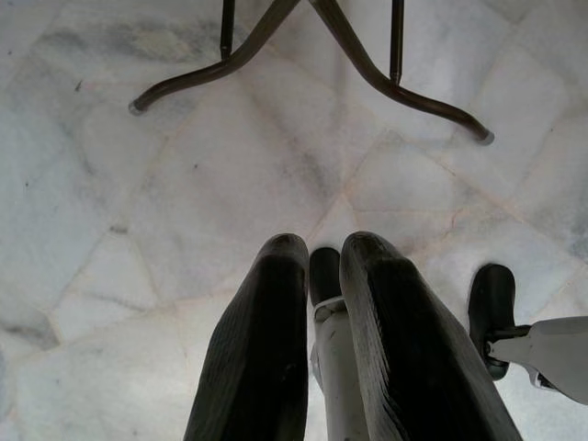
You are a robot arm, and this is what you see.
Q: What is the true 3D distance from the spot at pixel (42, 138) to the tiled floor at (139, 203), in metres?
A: 0.226 m
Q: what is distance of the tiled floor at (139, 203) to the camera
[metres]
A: 0.680 m
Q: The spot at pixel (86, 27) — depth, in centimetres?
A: 69.3 cm
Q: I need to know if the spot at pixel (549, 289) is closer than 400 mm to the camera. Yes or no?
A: No
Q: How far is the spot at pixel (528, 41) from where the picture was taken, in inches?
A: 26.6 in
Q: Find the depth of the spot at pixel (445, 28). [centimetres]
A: 67.8 cm
